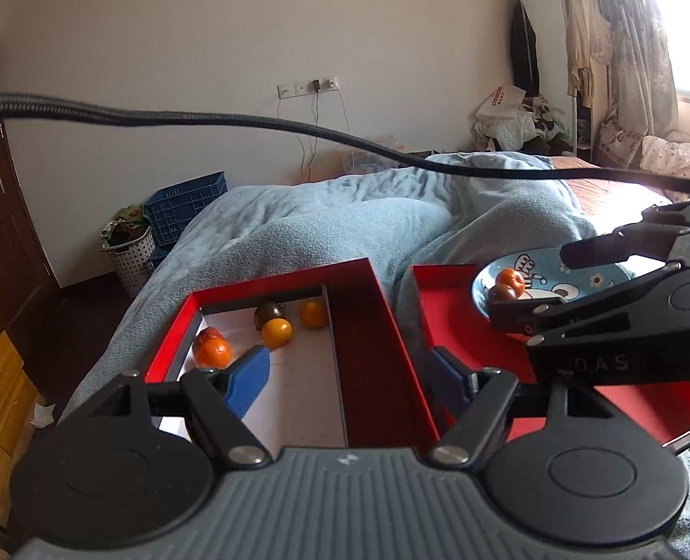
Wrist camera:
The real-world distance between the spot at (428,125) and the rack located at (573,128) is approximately 0.99m.
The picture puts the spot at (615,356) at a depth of 0.08m.
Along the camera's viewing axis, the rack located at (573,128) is 1.73m out.
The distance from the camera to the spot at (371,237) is 0.52m.
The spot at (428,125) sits 2.03m from the camera.
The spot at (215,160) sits 1.86m from the camera.
